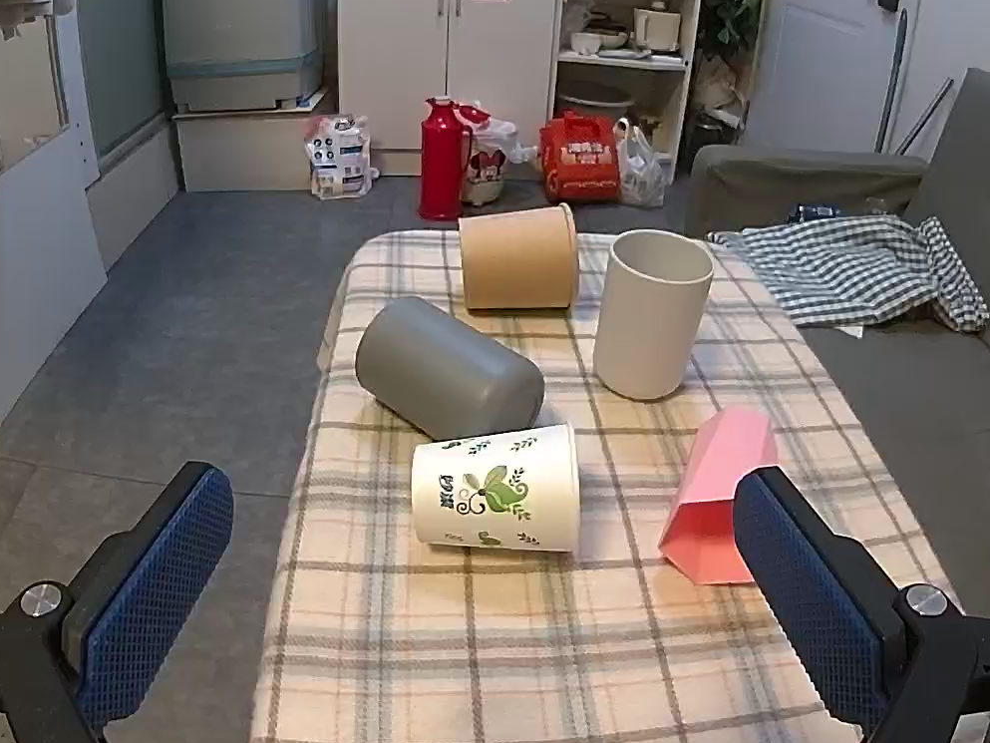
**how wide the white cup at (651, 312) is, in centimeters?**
6.7 cm wide.

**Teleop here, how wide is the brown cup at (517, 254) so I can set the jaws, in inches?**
That'd be about 3.4 in.

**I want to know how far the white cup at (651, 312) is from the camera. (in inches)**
That's 14.9 in.

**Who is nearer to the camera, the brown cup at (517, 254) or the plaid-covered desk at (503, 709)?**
It's the plaid-covered desk.

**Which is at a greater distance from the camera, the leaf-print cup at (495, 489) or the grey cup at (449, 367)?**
Farther: the grey cup

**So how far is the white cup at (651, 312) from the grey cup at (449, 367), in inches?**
Close to 5.2 in.

